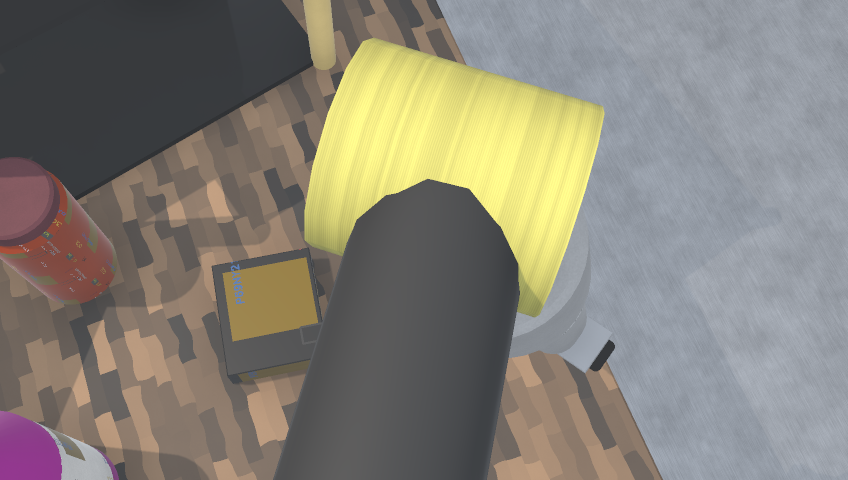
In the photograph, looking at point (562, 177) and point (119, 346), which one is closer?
point (562, 177)

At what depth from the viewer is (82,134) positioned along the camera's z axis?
70.5 centimetres

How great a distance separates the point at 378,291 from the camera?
0.695ft

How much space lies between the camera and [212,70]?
0.730m

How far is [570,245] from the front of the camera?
318 mm

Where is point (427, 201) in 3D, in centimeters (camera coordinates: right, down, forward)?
(0.1, -1.0, 22.4)

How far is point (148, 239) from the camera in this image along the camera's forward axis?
0.683 meters

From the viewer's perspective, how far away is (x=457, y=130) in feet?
0.750

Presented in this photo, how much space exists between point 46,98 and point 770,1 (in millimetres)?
1349

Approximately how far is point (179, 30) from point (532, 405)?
1.382 feet

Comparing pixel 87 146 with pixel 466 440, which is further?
pixel 87 146

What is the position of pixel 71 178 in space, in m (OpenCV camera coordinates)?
(-0.275, -0.048, 0.691)

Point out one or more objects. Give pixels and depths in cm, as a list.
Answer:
- box (267, 314): 63.8 cm

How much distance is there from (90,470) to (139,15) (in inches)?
15.12

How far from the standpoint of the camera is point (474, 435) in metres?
0.202

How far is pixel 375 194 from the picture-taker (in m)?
0.230

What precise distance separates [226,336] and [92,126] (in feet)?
0.708

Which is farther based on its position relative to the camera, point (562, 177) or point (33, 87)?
point (33, 87)
